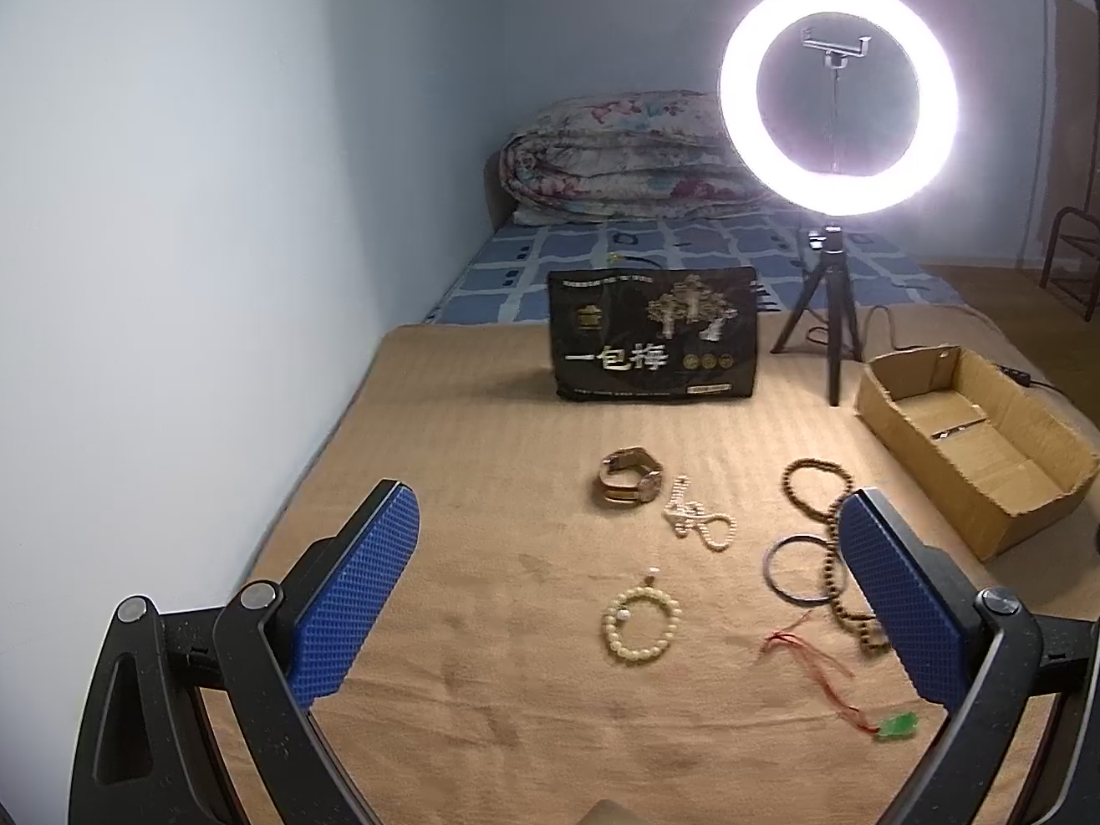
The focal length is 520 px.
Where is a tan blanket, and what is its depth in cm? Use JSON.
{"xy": [485, 715], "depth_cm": 27.4}
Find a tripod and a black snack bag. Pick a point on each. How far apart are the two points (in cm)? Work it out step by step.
Tripod: pixel (832, 262), depth ~ 56.3 cm
Black snack bag: pixel (633, 333), depth ~ 57.9 cm
Gap across the image ~ 24.8 cm
Depth gap = 57.9 - 56.3 = 1.6 cm
Total distance = sqrt(gap across the image**2 + depth gap**2) = sqrt(24.8**2 + 1.6**2) = 24.9 cm
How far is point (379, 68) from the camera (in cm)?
65.0
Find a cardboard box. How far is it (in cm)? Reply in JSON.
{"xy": [986, 450], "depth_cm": 45.6}
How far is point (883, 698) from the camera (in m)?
0.26
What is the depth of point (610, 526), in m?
0.43
